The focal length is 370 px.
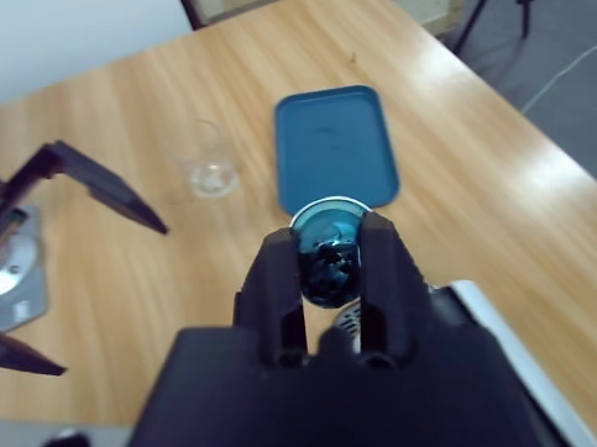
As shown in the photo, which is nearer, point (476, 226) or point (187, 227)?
point (476, 226)

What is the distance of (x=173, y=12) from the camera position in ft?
2.564

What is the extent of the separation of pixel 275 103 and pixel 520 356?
54.6cm

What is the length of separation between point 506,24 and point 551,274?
6.606 feet

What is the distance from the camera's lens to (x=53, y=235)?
1.794 feet

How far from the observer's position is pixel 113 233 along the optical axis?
1.747ft

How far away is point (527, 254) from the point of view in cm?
42.5

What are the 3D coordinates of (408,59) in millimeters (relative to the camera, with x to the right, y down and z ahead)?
(193, -287, 643)

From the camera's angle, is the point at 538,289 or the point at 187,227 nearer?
the point at 538,289

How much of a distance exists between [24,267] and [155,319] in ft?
0.631

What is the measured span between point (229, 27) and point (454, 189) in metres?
0.561

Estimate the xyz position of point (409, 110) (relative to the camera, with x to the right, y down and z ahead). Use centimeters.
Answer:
(17.7, -18.0, 57.8)

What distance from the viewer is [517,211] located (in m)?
0.458

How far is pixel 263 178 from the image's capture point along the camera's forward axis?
547mm

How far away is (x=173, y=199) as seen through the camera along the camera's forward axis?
1.804 ft

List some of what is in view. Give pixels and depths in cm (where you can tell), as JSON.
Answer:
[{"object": "shiny blue capsule", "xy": [329, 252], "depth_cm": 10.9}, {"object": "clear glass", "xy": [213, 164]}]

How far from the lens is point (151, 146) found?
0.615m

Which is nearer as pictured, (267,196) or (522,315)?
(522,315)
